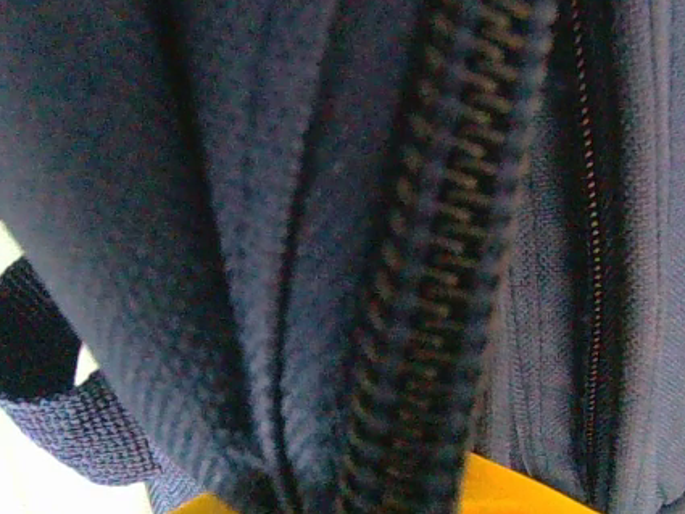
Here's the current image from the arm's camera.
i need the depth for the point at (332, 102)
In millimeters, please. Roughly 54 mm.
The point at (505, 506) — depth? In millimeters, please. Roughly 71 mm.
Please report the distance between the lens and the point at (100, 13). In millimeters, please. Roughly 56 mm.
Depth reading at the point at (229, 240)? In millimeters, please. Roughly 59 mm.
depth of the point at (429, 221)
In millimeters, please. Roughly 51 mm.
